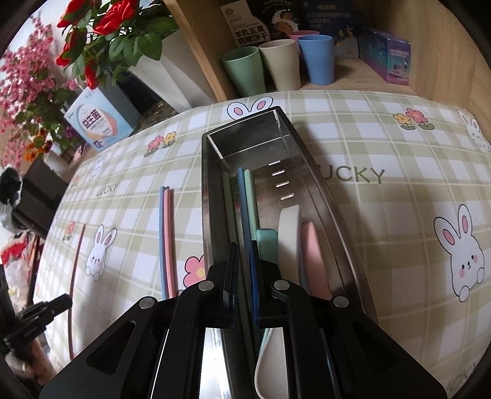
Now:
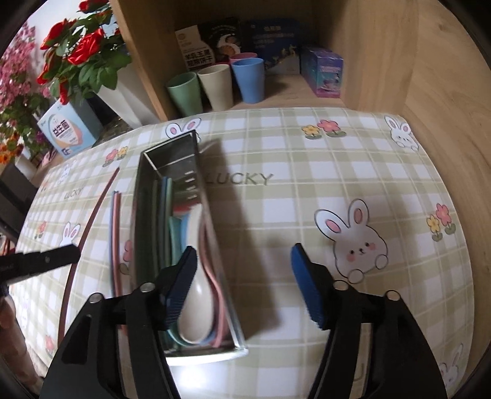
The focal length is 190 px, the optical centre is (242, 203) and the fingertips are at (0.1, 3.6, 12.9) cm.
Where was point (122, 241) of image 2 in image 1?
[180, 257]
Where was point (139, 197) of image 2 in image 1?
[210, 192]
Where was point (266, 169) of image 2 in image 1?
[375, 163]
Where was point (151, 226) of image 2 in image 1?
[228, 235]
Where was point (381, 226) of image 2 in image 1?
[480, 236]
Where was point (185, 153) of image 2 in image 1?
[264, 138]
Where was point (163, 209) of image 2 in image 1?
[245, 212]
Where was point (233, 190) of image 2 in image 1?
[344, 189]
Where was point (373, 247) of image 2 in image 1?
[476, 260]
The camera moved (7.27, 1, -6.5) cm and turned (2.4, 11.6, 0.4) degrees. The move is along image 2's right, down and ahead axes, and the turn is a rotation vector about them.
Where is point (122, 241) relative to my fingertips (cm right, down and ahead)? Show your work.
Same point in image 1: (180, 257)
Lens distortion: too large to triangulate
Estimated depth ≈ 22.8 cm
Right of the camera ≈ -17.0 cm
Down from the camera ≈ 5.4 cm
Offset = (right, down, depth) − fingertips = (-17.0, 5.4, 22.8) − (0.1, 3.6, 12.9) = (-17.1, 1.8, 9.9) cm
Is that point where the fingertips would close? no
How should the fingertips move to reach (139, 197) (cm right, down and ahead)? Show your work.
Same point in image 1: (210, 192)
Lens distortion: too large to triangulate
Estimated depth ≈ 21.9 cm
Right of the camera ≈ -13.2 cm
Down from the camera ≈ -0.9 cm
Offset = (right, down, depth) − fingertips = (-13.2, -0.9, 21.9) − (0.1, 3.6, 12.9) = (-13.3, -4.5, 9.0) cm
Is that point where the fingertips would close? no
